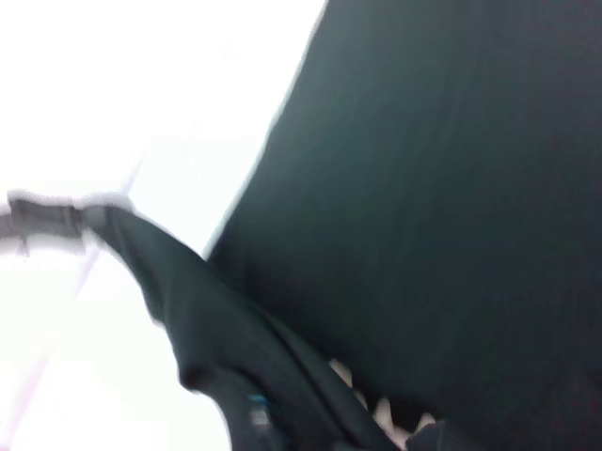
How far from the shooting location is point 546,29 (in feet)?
1.402

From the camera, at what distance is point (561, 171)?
0.375m

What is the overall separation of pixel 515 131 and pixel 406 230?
108mm

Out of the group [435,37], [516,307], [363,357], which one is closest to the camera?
[516,307]

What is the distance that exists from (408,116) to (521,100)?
0.358 feet

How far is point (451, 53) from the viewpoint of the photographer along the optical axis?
1.631 ft

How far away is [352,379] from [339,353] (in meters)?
0.023

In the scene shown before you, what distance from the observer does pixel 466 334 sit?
0.378 meters

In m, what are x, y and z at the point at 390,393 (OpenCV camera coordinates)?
(0.058, 0.117, 0.399)

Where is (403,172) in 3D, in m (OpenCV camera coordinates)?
(0.081, -0.046, 0.479)

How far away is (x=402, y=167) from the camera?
484 mm

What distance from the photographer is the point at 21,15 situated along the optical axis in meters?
0.795

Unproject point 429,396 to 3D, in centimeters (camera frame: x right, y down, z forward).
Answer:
(8.0, 11.1, 37.6)

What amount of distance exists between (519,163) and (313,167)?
0.762ft

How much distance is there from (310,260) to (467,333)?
0.179 meters

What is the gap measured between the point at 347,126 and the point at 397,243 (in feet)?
0.546

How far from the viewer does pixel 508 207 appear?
0.393 meters

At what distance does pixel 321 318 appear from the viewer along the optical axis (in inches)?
18.80

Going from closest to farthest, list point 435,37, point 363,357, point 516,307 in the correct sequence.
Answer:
1. point 516,307
2. point 363,357
3. point 435,37

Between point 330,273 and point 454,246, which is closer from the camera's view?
point 454,246

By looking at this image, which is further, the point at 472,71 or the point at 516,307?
the point at 472,71

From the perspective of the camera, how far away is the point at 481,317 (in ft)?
1.232
